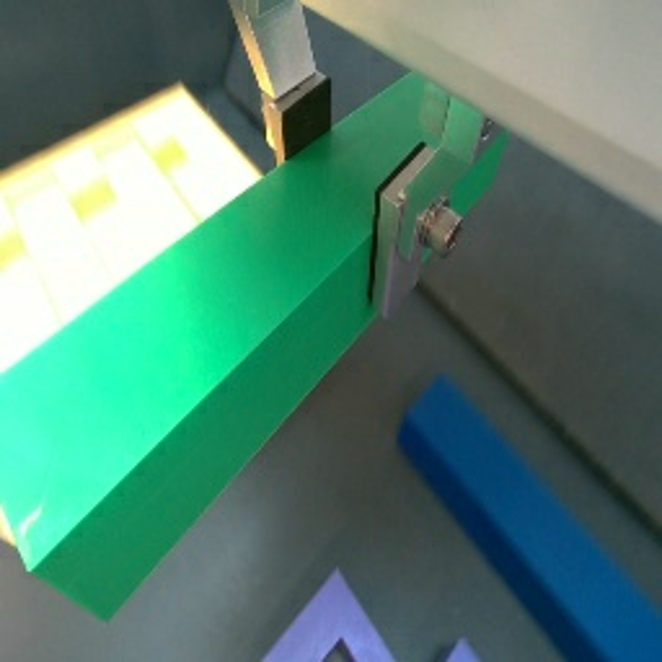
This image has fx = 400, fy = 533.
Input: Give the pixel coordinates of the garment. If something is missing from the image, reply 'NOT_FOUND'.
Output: NOT_FOUND
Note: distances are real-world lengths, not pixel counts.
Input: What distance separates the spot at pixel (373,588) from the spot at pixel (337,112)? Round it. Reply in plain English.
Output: Looks like 13 inches.
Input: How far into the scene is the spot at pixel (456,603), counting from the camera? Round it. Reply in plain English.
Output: Depth: 10 inches.
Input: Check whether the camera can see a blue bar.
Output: Yes
